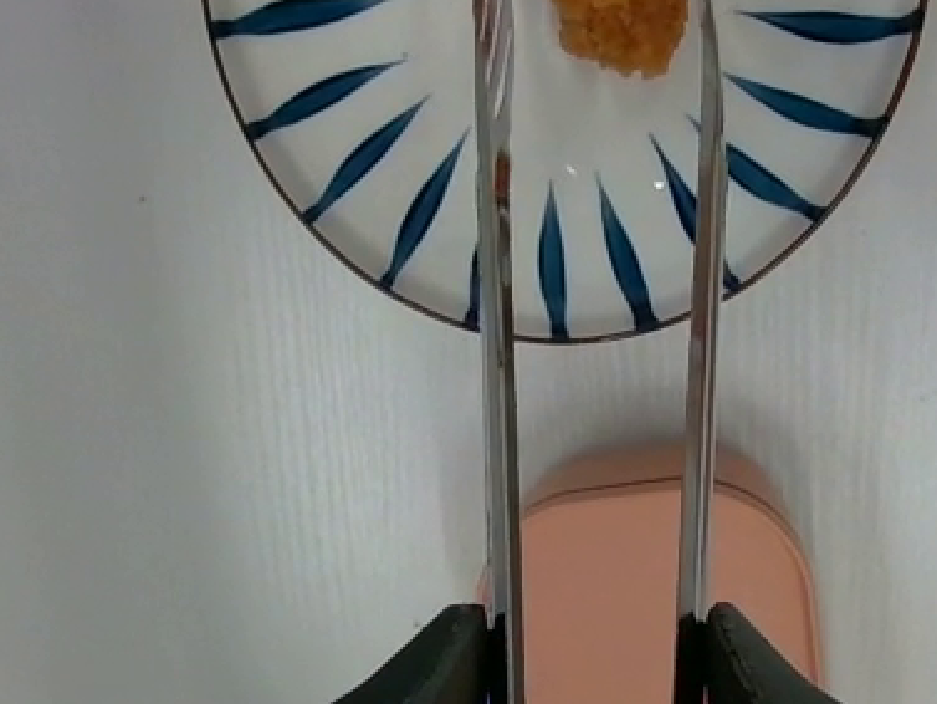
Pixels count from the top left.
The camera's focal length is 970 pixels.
Is the target, the striped plate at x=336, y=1, left or right of where the fingers are? Answer: The striped plate? left.
If the gripper moves 40 cm in the direction it points, is it still short of the striped plate, or not? Reply YES or NO. Answer: NO
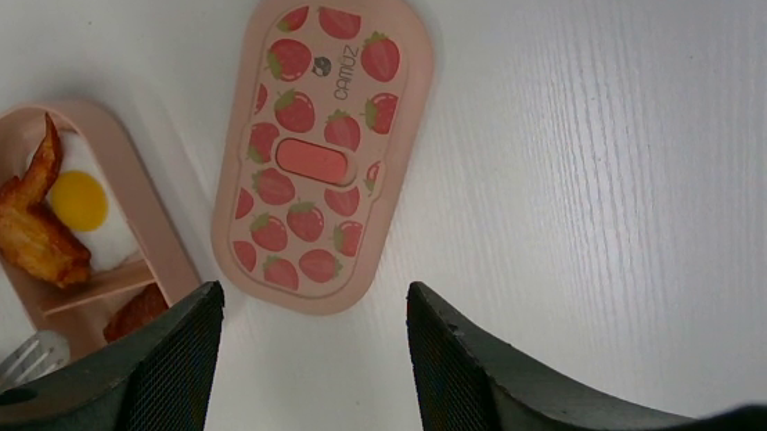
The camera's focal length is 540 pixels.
Is the target, the orange wing at x=33, y=240, left or right of where the fingers are? Answer: The orange wing at x=33, y=240? left.
If the gripper moves 25 cm in the direction it points, is it still short of the orange wing at x=33, y=240, or not? Reply YES or NO. Answer: NO
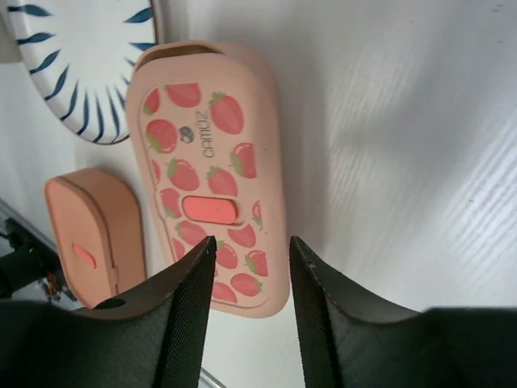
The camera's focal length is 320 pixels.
Is the target, the round white plate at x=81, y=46, left or right of where the fingers are? Answer: The round white plate? left.
If the gripper moves 12 cm in the direction it points, is it still short of the round white plate, or not? Reply YES or NO. Answer: YES
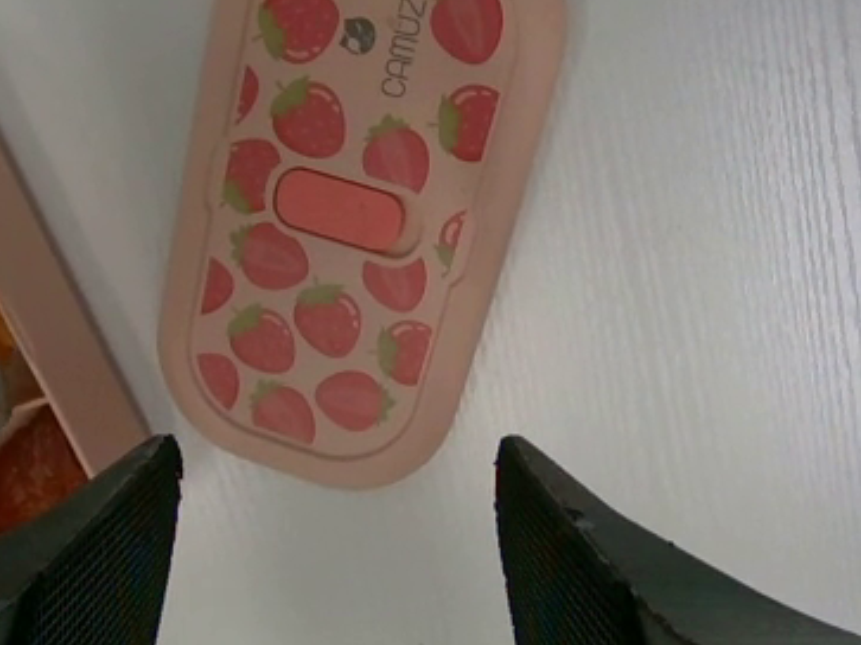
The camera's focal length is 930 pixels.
Is the target, the strawberry-spotted lid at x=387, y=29, left or right of where the fingers are? Answer: The strawberry-spotted lid? right.
If the gripper moves 30 cm in the direction it points, is it still short of the strawberry-spotted lid, or not? Reply YES or NO. Answer: NO
